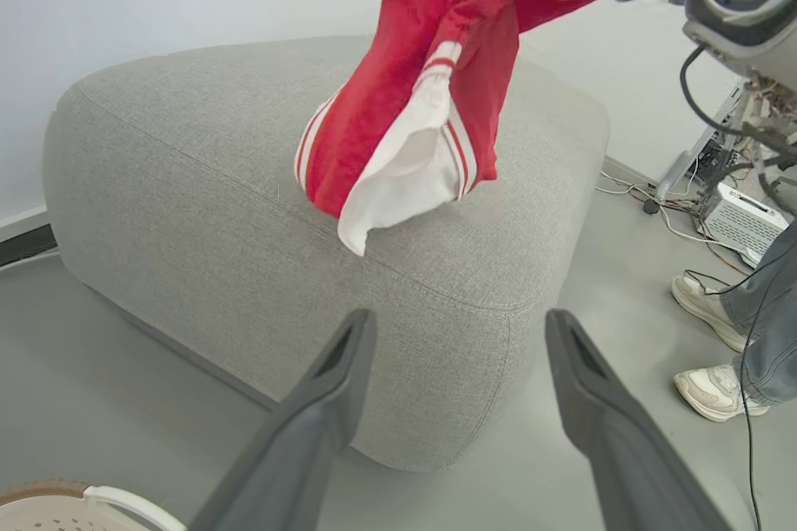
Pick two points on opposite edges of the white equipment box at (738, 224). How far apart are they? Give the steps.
Real size ≈ 15.2 cm
Endpoints: (726, 243), (755, 200)
Size in pixels = √((755 − 726)² + (243 − 200)²) = 52 px
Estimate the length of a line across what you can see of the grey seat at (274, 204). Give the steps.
Real size ≈ 49.0 cm
Endpoints: (47, 130), (557, 296)
Size in pixels = √((557 − 47)² + (296 − 130)²) = 536 px
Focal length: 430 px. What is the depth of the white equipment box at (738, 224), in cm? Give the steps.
Depth = focal length × real size / size in pixels = 430 × 15.2 / 52 = 125.7 cm
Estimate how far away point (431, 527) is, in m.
0.480
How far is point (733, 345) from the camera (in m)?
0.948
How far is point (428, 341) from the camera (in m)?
0.329
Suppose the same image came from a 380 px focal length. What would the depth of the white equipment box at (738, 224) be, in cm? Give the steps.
Depth = focal length × real size / size in pixels = 380 × 15.2 / 52 = 111.1 cm
